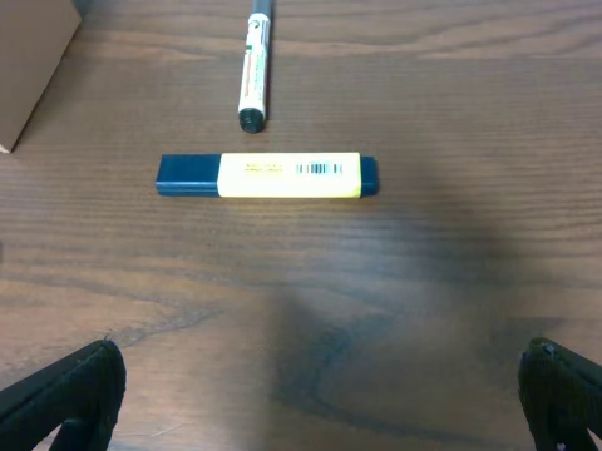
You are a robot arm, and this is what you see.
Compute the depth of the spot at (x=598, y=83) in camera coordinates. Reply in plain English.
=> The spot at (x=598, y=83) sits 25.1 centimetres from the camera.
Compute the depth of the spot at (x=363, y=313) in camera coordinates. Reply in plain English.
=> The spot at (x=363, y=313) sits 19.0 centimetres from the camera.
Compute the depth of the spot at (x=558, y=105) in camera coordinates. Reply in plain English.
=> The spot at (x=558, y=105) sits 24.4 centimetres from the camera.
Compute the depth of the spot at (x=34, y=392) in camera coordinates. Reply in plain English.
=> The spot at (x=34, y=392) sits 7.0 centimetres from the camera.
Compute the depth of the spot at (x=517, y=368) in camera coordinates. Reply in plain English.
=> The spot at (x=517, y=368) sits 17.2 centimetres from the camera.
